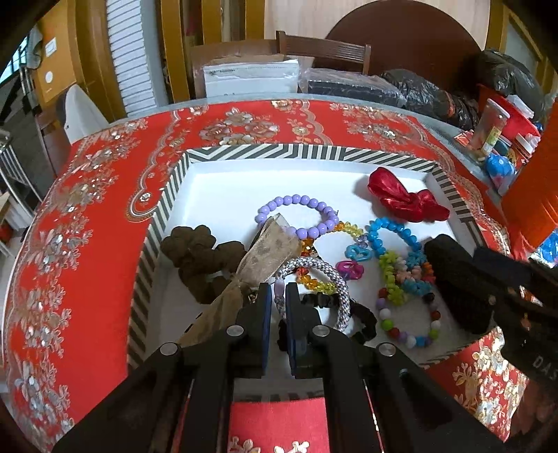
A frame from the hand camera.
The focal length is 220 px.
Depth estimate for the point at (457, 254), please.
[A] 28 cm
[B] 15 cm
[C] 8 cm
Answer:
[B] 15 cm
Camera distance of the point at (300, 166)?
[A] 47 cm
[B] 12 cm
[C] 24 cm
Answer:
[C] 24 cm
Depth reading at the point at (142, 150)?
[A] 28 cm
[B] 42 cm
Answer:
[A] 28 cm
At what distance from the camera does the point at (242, 410) appear?
[A] 39 cm
[B] 6 cm
[C] 20 cm
[D] 11 cm
Answer:
[D] 11 cm
When you look at this photo, can you tell me which of the two, the point at (199, 145) or the point at (256, 209), is positioned farther away from the camera that took it?
[A] the point at (256, 209)
[B] the point at (199, 145)
Answer:
[B] the point at (199, 145)
What's the distance to the point at (412, 161) from the camera position?
[A] 23 cm
[B] 39 cm
Answer:
[A] 23 cm
what is distance between the point at (242, 410) and the point at (256, 209)
[A] 47 cm
[B] 29 cm
[C] 18 cm
[D] 77 cm
Answer:
[C] 18 cm
